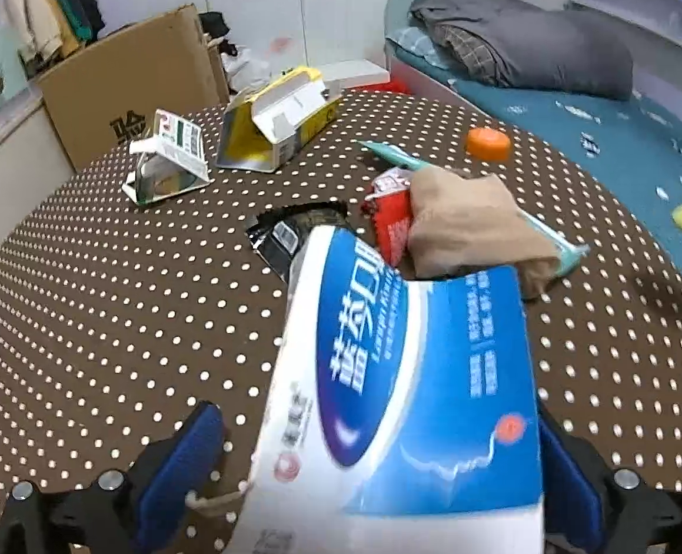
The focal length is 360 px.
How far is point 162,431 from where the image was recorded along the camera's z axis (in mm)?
122

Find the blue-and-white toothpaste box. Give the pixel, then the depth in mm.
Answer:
[411, 426], 97 mm

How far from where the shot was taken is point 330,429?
9.5 centimetres

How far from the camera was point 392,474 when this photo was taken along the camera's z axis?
0.288 ft

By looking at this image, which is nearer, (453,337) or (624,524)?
(624,524)

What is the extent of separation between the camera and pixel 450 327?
11.7cm

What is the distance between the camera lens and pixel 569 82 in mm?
1023

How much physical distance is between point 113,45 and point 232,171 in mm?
801

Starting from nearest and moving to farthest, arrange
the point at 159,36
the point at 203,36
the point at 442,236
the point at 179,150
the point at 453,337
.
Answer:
the point at 453,337 < the point at 442,236 < the point at 179,150 < the point at 159,36 < the point at 203,36

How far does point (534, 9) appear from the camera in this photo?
107.5 cm

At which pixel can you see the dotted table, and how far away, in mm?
(87, 320), 165 mm

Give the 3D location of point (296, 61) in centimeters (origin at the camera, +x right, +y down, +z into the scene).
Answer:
(-21.6, -97.5, 142.6)

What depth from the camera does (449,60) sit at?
45.41 inches

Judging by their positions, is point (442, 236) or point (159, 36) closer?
point (442, 236)

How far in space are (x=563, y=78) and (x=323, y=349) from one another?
1437mm

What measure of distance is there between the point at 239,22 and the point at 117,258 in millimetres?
1508

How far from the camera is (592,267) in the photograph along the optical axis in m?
0.152

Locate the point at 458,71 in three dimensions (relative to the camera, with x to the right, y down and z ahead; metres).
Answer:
(0.410, -0.759, 1.123)

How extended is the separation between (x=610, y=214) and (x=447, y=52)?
50.27 inches
